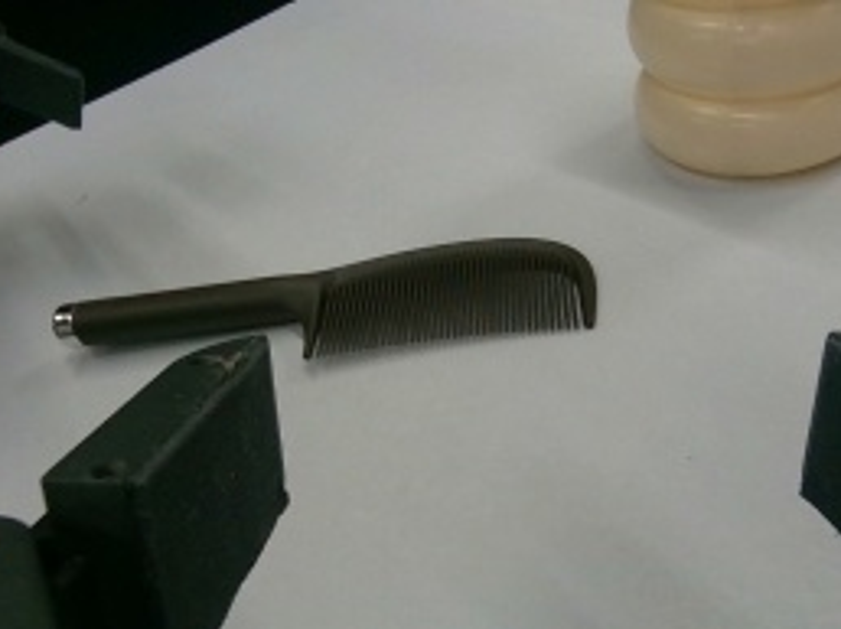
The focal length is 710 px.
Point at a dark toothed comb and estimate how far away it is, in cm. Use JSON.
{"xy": [487, 285], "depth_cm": 26.4}
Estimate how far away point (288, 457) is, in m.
0.233
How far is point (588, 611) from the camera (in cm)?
17.5
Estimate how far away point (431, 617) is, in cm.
18.3
